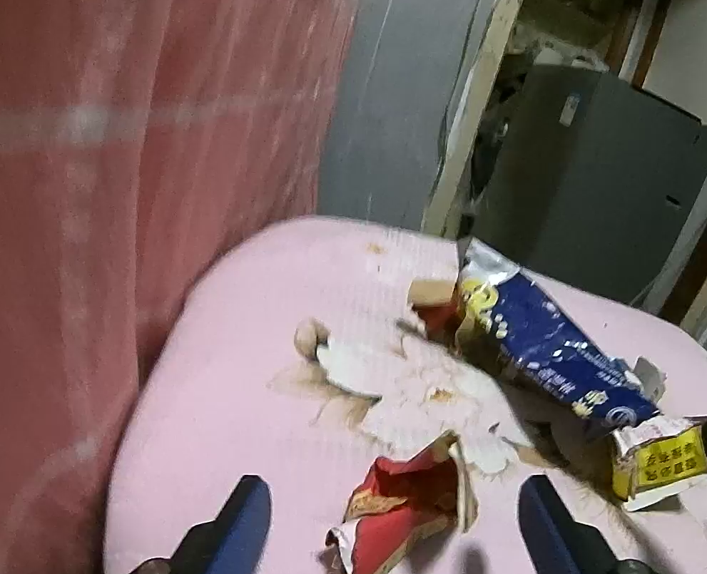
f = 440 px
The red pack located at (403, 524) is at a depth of 12 cm.
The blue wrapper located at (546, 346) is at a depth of 20 cm.
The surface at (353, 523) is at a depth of 11 cm.
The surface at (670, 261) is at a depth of 114 cm.
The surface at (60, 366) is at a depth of 11 cm.
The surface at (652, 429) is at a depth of 15 cm.
